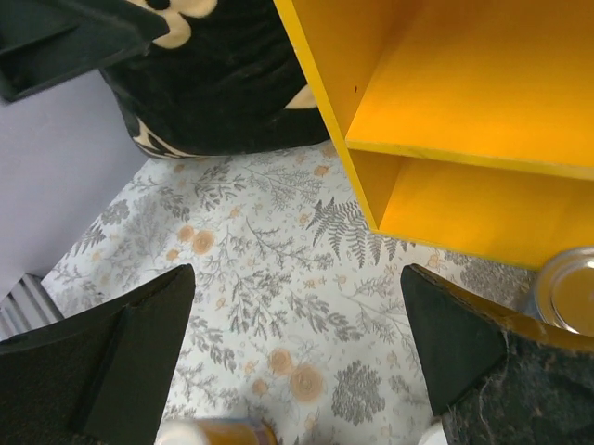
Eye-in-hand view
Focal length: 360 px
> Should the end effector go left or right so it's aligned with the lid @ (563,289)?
Right.
